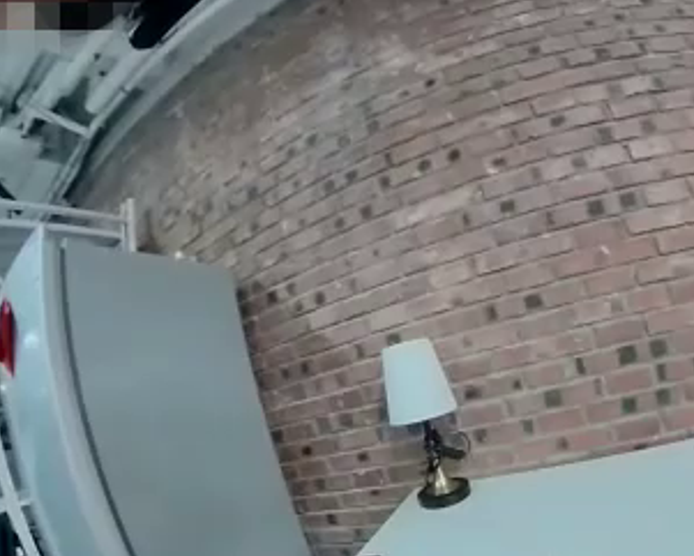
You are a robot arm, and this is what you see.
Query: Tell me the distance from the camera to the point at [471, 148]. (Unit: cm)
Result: approximately 84.4 centimetres
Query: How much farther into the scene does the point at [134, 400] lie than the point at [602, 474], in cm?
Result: approximately 20.4 centimetres
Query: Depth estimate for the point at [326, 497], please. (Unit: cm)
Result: approximately 92.6 centimetres
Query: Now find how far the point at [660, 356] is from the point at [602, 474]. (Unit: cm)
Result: approximately 29.9 centimetres
